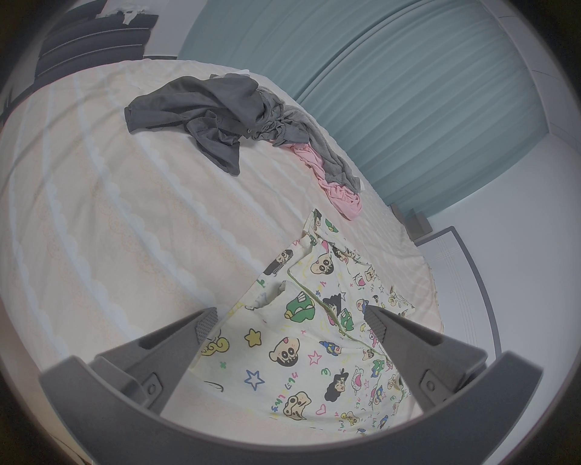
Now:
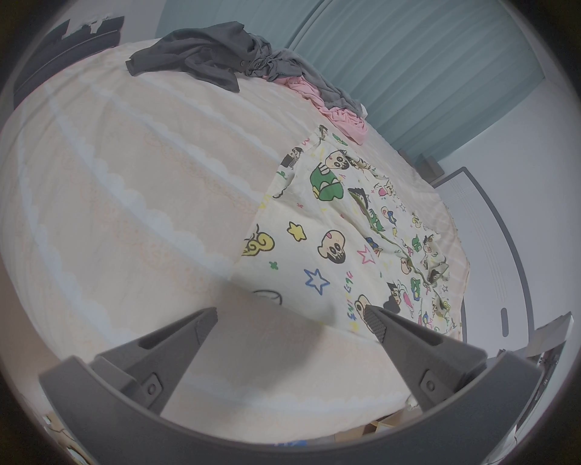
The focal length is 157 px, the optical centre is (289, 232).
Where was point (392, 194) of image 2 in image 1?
[372, 278]
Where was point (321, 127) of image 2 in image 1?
[316, 212]
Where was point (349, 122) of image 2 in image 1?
[345, 200]
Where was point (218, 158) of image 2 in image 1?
[208, 287]
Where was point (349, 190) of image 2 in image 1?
[323, 301]
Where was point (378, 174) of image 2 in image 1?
[361, 261]
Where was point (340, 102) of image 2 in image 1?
[340, 177]
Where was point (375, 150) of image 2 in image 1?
[366, 219]
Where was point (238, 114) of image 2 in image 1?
[233, 214]
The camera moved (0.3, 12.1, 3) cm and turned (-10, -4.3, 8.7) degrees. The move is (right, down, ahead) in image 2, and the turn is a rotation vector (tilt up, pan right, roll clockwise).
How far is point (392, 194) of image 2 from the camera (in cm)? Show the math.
Same point in image 1: (372, 278)
Lens distortion: too large to triangulate
Depth ≈ 36.6 cm
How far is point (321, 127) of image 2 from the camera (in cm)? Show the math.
Same point in image 1: (316, 212)
Lens distortion: too large to triangulate
Depth ≈ 30.1 cm
